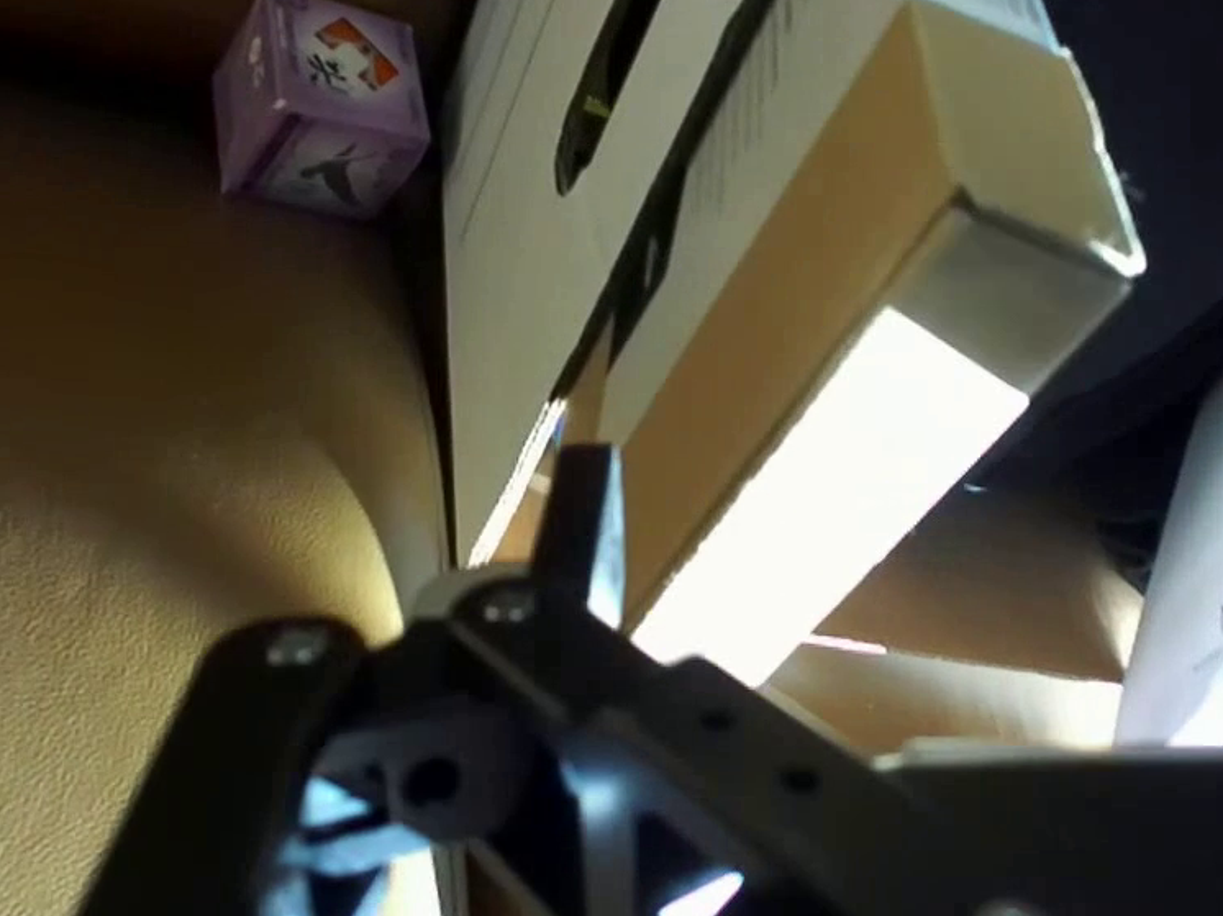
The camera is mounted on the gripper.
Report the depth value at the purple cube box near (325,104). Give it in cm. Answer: Looking through the camera, the purple cube box near (325,104) is about 44.6 cm away.
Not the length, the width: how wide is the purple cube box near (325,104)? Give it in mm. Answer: The purple cube box near (325,104) is roughly 90 mm across.
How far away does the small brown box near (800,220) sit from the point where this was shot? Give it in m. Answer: The z-distance from the camera to the small brown box near (800,220) is 0.191 m.
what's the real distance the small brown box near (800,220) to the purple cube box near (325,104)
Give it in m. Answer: Measured point to point, the small brown box near (800,220) and the purple cube box near (325,104) are 0.310 m apart.
